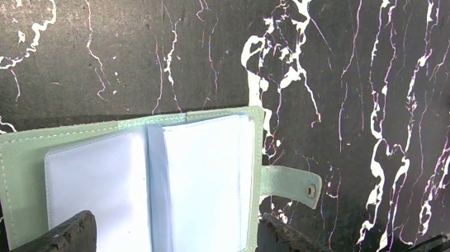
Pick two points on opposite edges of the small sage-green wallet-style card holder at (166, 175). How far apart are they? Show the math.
Real size ≈ 18.0 cm
Edges: (6, 230), (320, 185)
Apparent size = √((320 − 6)² + (230 − 185)²) = 317 px
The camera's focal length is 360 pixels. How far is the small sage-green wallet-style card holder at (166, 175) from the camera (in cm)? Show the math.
Distance from the camera = focal length × real size / apparent size = 360 × 18.0 / 317 = 20.4 cm
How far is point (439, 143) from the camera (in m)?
0.368
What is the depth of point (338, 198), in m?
0.302
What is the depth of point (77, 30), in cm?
16.6
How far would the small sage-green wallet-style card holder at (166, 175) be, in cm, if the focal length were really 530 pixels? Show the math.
Distance from the camera = focal length × real size / apparent size = 530 × 18.0 / 317 = 30.1 cm
